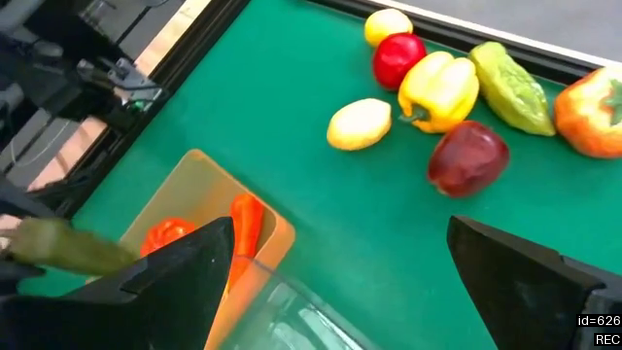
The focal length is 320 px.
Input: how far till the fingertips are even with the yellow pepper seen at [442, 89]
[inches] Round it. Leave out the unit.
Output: 9
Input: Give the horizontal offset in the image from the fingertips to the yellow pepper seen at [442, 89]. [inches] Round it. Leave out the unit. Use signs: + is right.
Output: 5
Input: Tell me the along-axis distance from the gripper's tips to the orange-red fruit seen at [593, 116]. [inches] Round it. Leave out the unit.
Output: 7
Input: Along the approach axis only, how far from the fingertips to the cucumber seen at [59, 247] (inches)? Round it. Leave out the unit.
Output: 4
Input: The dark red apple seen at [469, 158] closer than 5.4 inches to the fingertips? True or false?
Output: false
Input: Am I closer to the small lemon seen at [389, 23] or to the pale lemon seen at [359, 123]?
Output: pale lemon
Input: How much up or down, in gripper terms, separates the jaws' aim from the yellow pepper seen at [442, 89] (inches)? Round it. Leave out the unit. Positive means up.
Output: 1
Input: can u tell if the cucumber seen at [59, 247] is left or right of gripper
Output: left
